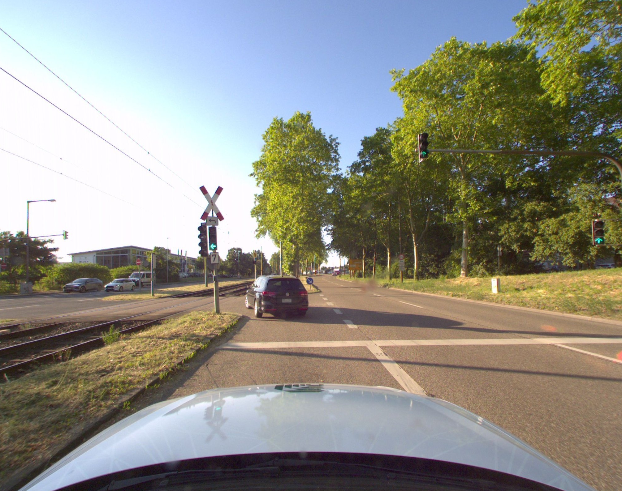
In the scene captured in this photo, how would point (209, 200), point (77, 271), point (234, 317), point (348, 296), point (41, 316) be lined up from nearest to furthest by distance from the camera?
point (234, 317) < point (209, 200) < point (41, 316) < point (348, 296) < point (77, 271)

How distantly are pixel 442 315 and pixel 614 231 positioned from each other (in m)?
16.5

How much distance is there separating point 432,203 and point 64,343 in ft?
150

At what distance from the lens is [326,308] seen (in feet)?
41.7

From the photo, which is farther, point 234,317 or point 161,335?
point 234,317

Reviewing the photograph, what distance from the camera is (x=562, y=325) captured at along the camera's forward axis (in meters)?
8.57

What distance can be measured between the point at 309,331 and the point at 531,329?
18.9 ft

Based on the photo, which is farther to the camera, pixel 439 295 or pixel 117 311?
pixel 439 295

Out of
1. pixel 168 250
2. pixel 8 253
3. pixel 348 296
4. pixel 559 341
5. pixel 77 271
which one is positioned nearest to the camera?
pixel 559 341

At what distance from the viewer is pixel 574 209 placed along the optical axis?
74.9 ft

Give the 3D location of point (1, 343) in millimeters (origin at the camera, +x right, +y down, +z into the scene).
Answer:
(-8041, 2506, 7170)

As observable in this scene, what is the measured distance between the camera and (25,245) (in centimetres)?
3110

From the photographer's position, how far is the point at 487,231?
99.8 ft

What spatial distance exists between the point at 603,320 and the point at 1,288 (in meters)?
45.7

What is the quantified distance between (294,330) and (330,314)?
3.33 meters

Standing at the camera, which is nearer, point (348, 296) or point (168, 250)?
point (348, 296)

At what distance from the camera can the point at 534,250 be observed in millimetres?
25194

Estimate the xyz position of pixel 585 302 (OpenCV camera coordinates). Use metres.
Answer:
(9.01, 1.89, 10.31)

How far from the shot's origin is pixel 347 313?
11168mm

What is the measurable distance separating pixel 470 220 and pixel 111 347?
92.3ft

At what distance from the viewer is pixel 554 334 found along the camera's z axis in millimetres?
7385

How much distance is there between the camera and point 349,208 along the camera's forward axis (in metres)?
43.6

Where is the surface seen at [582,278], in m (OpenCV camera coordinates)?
(12.79, 1.59, 14.88)
